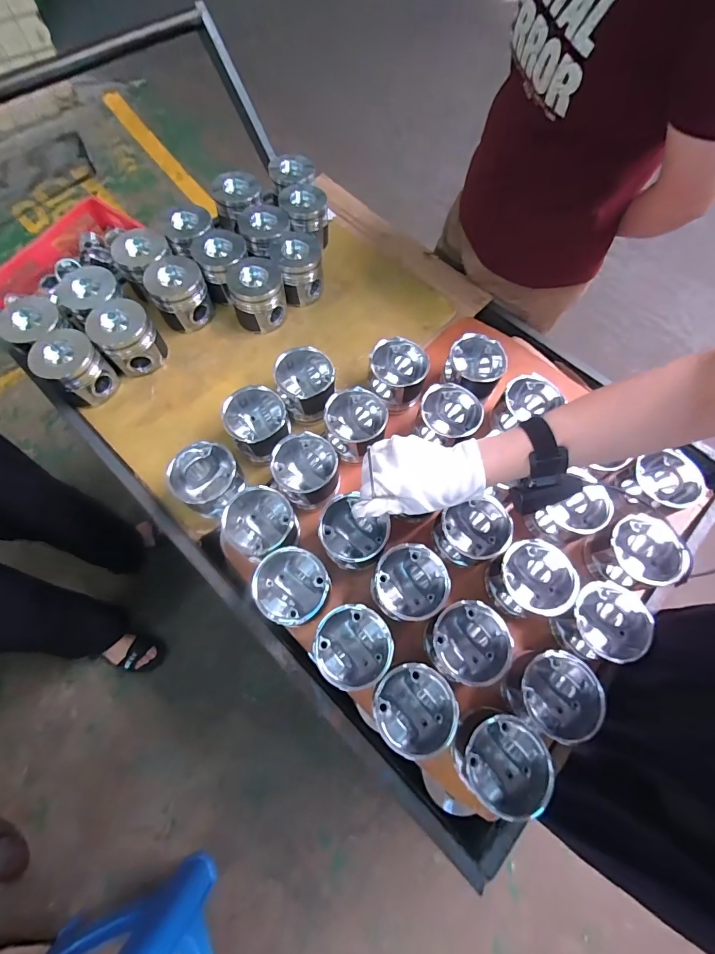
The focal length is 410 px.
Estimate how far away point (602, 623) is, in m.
0.491
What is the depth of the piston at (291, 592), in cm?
54.0
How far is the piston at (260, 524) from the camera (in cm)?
57.4
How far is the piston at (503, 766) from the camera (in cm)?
47.4
